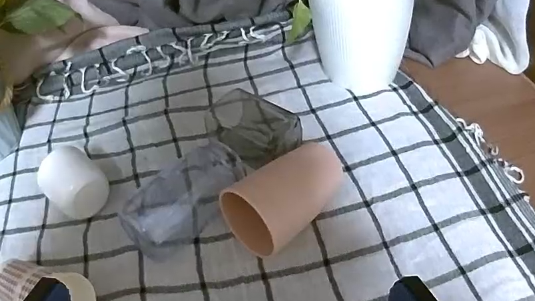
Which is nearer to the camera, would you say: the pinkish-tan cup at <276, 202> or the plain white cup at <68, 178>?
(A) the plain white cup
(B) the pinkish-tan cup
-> (B)
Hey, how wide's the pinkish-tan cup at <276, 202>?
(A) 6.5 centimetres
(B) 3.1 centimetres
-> (A)
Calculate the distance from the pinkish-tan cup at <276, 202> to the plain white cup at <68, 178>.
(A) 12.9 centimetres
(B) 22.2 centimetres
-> (B)
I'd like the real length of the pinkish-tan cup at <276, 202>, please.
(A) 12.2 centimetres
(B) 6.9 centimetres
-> (A)
